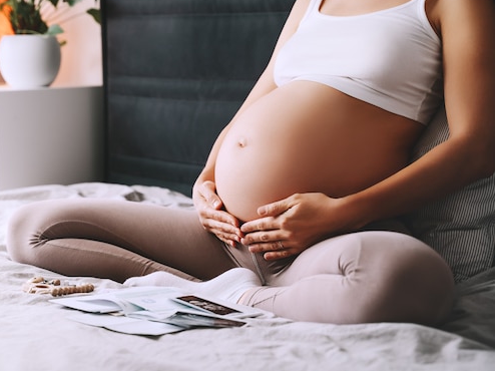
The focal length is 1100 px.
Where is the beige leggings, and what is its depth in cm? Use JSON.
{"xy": [199, 256], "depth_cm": 206.6}
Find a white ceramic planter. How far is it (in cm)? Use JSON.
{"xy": [28, 59], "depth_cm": 311.8}
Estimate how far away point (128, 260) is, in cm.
205.6
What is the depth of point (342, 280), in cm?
172.9
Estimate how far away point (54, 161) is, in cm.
312.8
